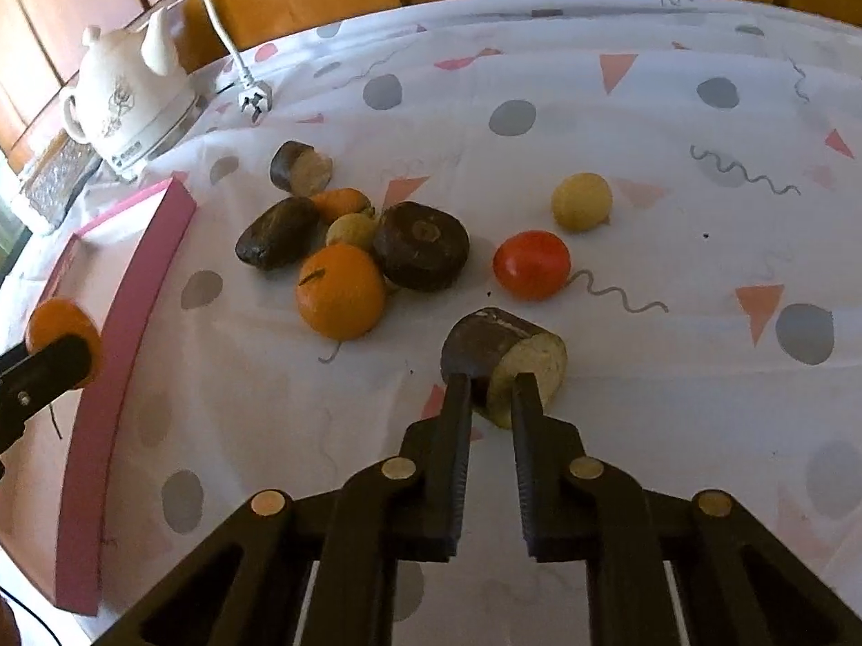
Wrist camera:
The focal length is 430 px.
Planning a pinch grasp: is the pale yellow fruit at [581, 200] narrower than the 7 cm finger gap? Yes.
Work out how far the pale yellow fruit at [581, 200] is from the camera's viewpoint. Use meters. It's 0.183 m away.
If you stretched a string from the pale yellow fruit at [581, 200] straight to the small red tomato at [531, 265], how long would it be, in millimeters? They're about 43 mm apart.
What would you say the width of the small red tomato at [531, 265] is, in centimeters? It's about 3.1 cm across.
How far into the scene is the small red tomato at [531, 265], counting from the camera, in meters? The camera is 0.164 m from the small red tomato at [531, 265].
